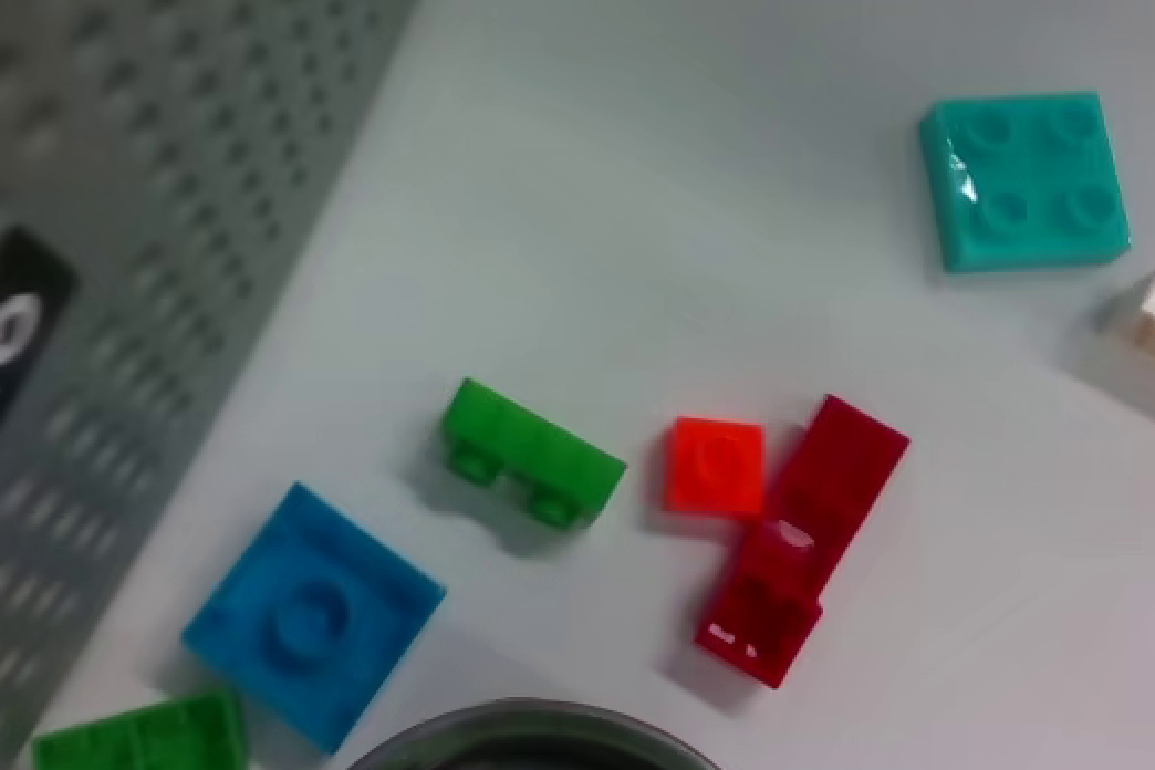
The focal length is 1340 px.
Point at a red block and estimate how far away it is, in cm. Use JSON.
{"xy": [713, 456], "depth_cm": 23.4}
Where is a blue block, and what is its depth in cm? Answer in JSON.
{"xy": [315, 616], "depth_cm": 22.8}
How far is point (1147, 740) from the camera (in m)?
0.232
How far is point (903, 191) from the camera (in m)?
0.262
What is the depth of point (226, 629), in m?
0.225
